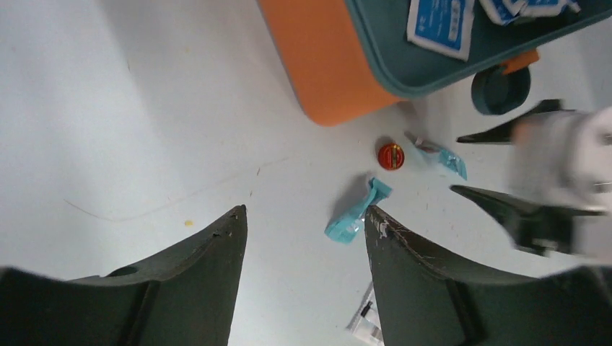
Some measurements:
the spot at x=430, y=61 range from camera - 19.6 centimetres
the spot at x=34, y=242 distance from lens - 21.2 centimetres
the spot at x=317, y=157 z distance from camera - 28.1 centimetres
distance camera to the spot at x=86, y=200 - 22.3 centimetres
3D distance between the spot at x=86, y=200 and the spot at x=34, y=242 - 4.2 centimetres
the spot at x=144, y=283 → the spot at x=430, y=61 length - 19.9 centimetres
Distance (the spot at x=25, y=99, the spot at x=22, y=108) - 0.6 centimetres
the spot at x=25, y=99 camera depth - 21.2 centimetres
